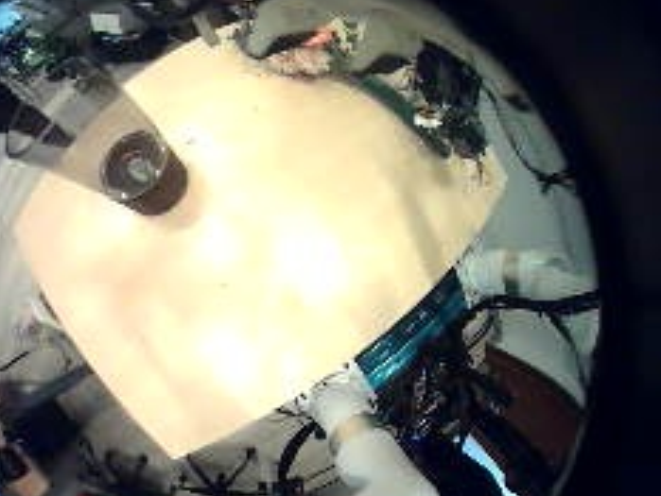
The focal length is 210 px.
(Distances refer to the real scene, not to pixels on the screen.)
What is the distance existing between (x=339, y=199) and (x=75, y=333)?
0.577 metres

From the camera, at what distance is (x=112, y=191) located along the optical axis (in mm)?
166

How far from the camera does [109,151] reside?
129mm

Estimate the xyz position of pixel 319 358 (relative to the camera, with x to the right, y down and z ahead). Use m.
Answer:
(-0.008, 0.184, 0.343)

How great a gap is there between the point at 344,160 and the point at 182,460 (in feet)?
5.768

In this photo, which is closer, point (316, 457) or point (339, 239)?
point (339, 239)

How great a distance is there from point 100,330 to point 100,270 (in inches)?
4.79

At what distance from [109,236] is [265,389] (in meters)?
0.411

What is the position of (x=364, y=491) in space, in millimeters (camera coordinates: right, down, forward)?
(83, 256, 157)

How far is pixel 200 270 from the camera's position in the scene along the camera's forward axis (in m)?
0.295

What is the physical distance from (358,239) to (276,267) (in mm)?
147

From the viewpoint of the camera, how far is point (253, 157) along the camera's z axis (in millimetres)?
352

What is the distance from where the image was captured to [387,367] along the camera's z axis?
446mm

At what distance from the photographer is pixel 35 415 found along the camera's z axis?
0.297 ft

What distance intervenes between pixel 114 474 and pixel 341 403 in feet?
6.486

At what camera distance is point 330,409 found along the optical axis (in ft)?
1.011

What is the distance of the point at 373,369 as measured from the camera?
43.3 cm

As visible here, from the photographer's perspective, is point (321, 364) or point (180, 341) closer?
point (180, 341)

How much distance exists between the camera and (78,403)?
0.420 meters

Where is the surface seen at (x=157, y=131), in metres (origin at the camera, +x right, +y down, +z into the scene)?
(-0.178, -0.162, 0.197)

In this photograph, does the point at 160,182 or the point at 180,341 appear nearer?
the point at 160,182
